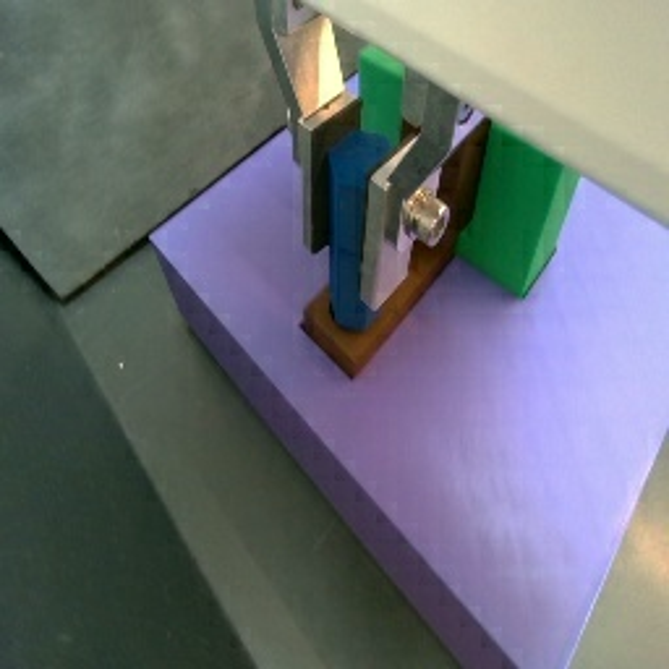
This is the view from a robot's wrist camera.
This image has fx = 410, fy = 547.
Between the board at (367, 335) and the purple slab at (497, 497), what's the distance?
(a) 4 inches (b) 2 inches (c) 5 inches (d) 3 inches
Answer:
d
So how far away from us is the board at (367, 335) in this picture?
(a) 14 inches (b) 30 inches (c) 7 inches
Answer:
c
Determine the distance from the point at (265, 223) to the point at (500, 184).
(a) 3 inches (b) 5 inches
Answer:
b
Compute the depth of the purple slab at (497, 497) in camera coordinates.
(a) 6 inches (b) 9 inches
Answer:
a
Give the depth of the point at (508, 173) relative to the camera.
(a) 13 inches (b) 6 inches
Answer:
b
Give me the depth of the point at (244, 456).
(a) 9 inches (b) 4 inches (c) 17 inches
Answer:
a
